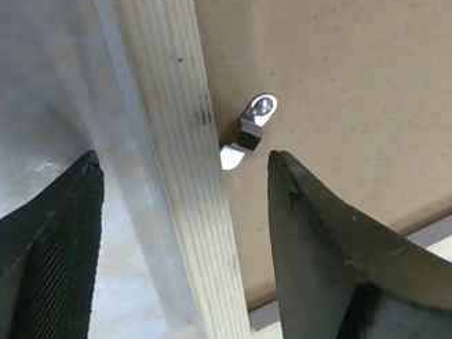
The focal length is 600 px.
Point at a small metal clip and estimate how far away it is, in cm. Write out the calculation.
Location: (259, 110)
Edges: (226, 169), (271, 95)
Size in the image = √((271 - 226)² + (169 - 95)²) = 87 px
Real size ≈ 2.6 cm
Depth = focal length · real size / size in the image = 600 · 2.6 / 87 = 17.9 cm
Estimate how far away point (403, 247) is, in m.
0.09
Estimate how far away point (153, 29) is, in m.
0.13
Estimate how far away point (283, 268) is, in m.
0.12
